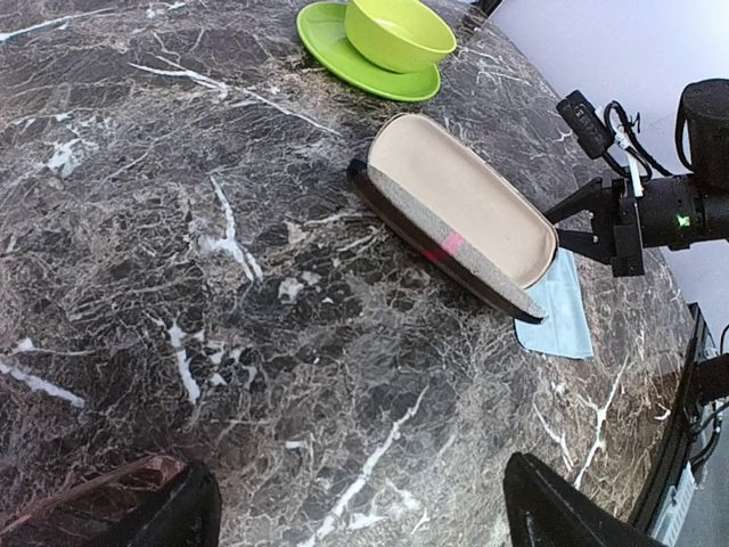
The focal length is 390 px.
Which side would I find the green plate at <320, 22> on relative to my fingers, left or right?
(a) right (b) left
(b) left
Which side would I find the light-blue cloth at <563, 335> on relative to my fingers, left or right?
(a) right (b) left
(a) right
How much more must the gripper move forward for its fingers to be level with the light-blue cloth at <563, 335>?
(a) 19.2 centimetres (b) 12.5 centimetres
(a) 19.2 centimetres
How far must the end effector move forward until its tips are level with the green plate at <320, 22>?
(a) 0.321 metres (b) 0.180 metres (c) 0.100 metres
(a) 0.321 metres
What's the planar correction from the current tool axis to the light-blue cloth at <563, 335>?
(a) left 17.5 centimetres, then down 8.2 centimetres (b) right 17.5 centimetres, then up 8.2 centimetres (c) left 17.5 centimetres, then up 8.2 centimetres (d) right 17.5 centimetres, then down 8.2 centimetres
(d) right 17.5 centimetres, then down 8.2 centimetres
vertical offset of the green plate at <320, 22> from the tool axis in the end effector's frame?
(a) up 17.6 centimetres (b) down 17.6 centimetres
(a) up 17.6 centimetres
